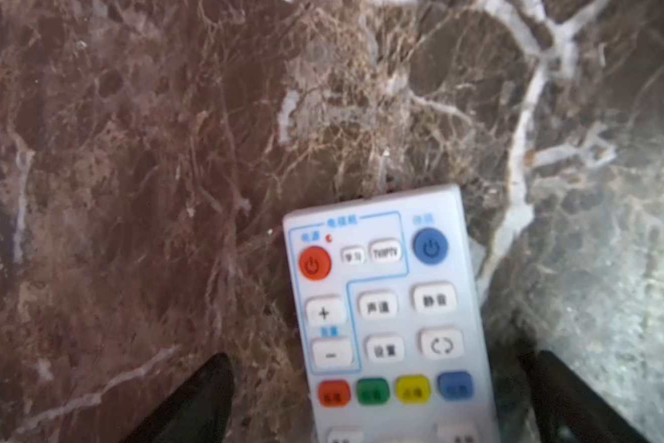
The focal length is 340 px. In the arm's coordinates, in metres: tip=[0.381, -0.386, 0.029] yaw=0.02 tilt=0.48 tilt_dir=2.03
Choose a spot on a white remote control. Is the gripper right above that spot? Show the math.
White remote control: at (381, 270)
Where the gripper would land: (377, 372)
Gap right in the image ≈ 0.002 m
Gap up in the image ≈ 0.028 m
Image right, in the arm's axes = (cos(yaw), sin(yaw)) = (cos(0.02), sin(0.02)) = (1.000, 0.020)
Image up, in the arm's axes = (-sin(yaw), cos(yaw)) = (-0.020, 1.000)
Move = gap right · image right + gap up · image up = 0.002 · (1.000, 0.020) + 0.028 · (-0.020, 1.000) = (0.001, 0.028) m
Goal = tip + move = (0.381, -0.386) + (0.001, 0.028) = (0.382, -0.358) m
Distance to move = √(0.001² + 0.028²) = 0.028 m
Lined up (within 0.02 m)? 0.028 ≥ 0.02, so no
